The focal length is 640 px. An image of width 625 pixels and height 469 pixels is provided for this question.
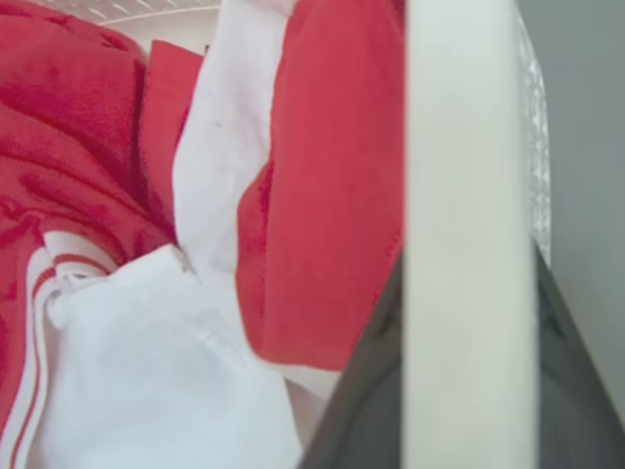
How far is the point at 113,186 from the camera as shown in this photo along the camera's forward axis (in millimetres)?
198

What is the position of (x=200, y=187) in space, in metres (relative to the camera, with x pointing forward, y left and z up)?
(0.178, 0.029, 0.013)

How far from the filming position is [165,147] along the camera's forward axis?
0.199 meters

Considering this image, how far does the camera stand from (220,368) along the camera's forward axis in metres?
0.171

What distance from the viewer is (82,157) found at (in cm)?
19.5

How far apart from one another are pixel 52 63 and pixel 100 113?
0.74 inches

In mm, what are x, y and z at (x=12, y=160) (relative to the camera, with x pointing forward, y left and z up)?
(191, 80, 21)

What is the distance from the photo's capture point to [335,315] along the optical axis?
136 mm

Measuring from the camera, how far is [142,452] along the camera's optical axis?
0.597 feet

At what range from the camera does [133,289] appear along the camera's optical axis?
7.00 inches

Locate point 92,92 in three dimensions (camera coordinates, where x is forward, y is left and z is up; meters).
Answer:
(0.203, 0.064, 0.043)

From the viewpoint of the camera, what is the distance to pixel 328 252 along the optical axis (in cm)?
13.5

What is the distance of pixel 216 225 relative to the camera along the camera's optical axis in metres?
0.175
